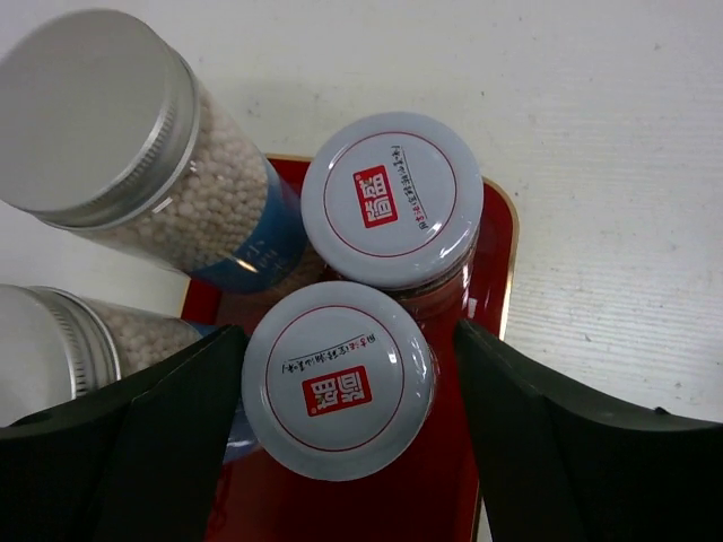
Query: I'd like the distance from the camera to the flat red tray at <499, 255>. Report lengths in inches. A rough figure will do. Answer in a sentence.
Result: Seen from the camera, the flat red tray at <499, 255> lies at a depth of 9 in.
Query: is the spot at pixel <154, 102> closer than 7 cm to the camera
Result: no
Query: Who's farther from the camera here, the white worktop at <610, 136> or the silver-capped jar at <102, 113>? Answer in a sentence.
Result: Seen from the camera, of the white worktop at <610, 136> and the silver-capped jar at <102, 113> the further one is the white worktop.
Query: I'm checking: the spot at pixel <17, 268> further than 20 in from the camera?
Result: no
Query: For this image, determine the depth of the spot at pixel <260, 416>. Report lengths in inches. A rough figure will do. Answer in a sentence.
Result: The spot at pixel <260, 416> appears at a camera distance of 5 in.
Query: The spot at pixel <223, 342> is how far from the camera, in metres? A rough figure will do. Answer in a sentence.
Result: From the viewpoint of this photo, the spot at pixel <223, 342> is 0.13 m away.
